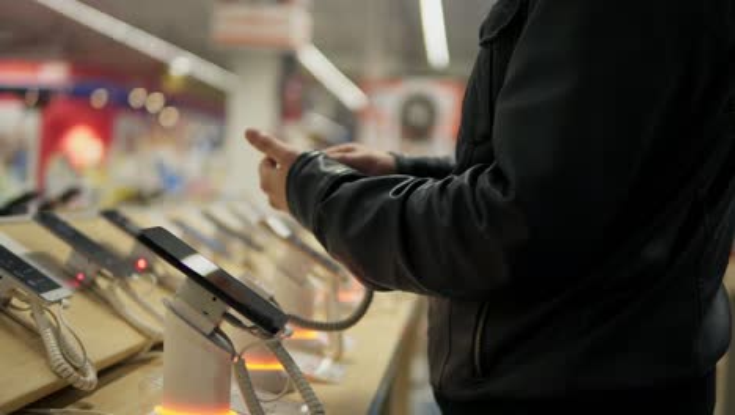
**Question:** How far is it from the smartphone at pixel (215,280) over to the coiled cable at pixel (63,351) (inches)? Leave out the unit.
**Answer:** 10.4

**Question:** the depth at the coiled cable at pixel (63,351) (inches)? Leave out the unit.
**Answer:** 53.1

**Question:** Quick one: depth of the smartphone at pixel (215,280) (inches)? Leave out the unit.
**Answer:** 46.1

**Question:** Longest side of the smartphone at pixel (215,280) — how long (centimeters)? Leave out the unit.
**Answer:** 14.9

